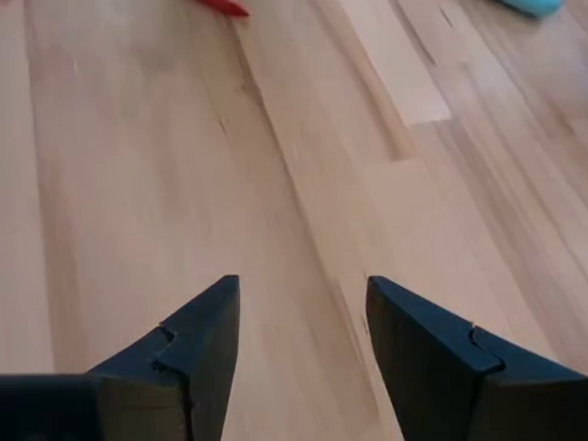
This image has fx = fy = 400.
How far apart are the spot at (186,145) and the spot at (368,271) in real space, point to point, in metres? 0.128 m
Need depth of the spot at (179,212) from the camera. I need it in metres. 0.215 m
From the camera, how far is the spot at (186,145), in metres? 0.235 m
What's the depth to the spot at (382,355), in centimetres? 9.6 cm
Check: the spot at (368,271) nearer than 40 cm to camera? yes
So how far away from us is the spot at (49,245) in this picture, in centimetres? 19.2 cm
